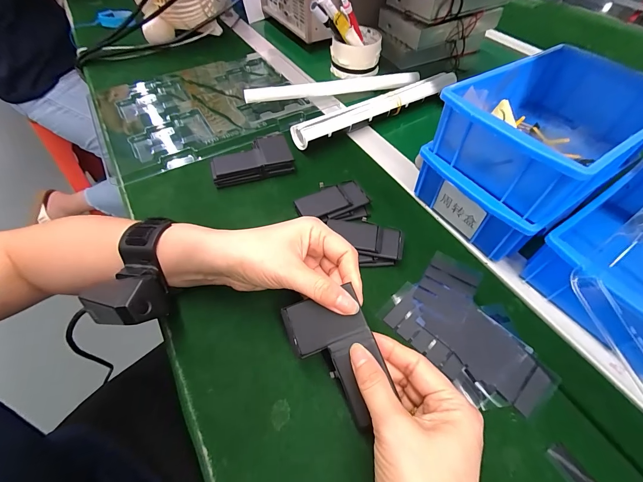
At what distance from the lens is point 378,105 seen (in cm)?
43.5

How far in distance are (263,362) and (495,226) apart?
243 mm

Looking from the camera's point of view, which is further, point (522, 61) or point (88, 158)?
point (88, 158)

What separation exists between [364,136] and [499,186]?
21.9 cm

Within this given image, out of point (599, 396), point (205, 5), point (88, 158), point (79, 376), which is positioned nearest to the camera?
point (599, 396)

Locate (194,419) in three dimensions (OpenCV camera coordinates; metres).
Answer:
(-0.095, 0.133, 0.226)

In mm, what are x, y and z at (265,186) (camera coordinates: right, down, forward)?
(-71, -68, 378)

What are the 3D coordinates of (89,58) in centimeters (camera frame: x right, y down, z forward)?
(-42.5, -33.6, 55.5)

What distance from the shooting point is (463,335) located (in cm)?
26.1

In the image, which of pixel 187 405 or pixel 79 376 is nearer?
pixel 187 405

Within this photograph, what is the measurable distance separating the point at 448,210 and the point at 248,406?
0.268 metres

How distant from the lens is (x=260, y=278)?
222 millimetres

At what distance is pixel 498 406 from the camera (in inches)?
9.20

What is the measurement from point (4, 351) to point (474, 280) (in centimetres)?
61.2

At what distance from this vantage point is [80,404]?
445 millimetres

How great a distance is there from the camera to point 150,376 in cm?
49.7

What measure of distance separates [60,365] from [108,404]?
0.299 feet

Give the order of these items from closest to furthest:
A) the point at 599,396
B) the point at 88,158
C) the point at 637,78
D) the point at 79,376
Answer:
the point at 599,396 → the point at 637,78 → the point at 79,376 → the point at 88,158

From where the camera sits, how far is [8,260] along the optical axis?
10.42 inches

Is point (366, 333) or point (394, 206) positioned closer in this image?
point (366, 333)

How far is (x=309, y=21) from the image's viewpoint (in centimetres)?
56.0

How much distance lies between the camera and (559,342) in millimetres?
264

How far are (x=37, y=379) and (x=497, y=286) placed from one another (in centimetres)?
61.2
